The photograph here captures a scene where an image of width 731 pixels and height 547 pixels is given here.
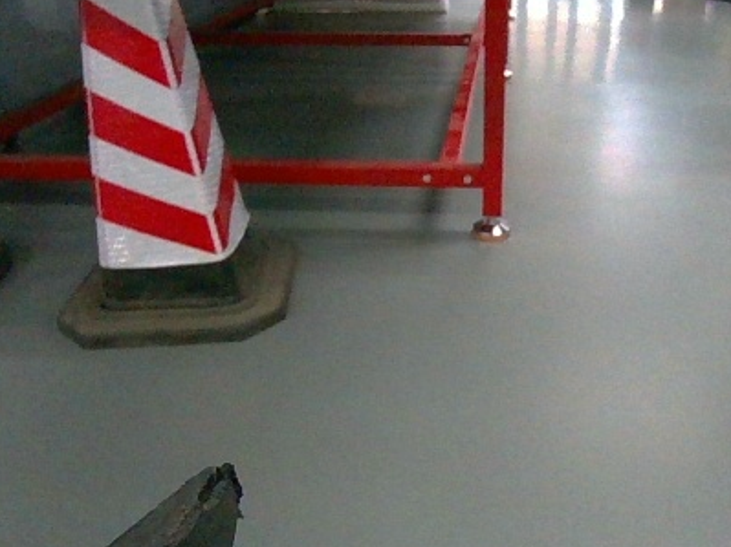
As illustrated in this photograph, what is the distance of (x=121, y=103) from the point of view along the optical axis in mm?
1161

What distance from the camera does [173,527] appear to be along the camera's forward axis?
0.088 m

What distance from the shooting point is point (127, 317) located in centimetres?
124.6

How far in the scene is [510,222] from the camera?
1.575 m

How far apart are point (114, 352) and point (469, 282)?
0.610 metres

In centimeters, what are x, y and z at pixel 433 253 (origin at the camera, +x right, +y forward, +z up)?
(13.6, 145.6, 3.9)

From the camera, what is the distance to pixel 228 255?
125.7 centimetres

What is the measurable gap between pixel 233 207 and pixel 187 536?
1.267 meters

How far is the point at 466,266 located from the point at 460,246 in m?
0.095

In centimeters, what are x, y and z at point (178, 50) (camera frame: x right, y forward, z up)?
(-28.0, 118.5, 33.9)

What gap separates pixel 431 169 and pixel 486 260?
21.3 centimetres

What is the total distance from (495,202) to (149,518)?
142.5 cm

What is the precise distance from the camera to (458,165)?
4.792 ft

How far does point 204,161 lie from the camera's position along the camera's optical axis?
4.019ft

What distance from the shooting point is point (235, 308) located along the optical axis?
1.255 m

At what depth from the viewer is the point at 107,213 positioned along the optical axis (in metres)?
1.221

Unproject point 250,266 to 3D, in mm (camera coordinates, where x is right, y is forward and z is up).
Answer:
(-199, 1336, 11)
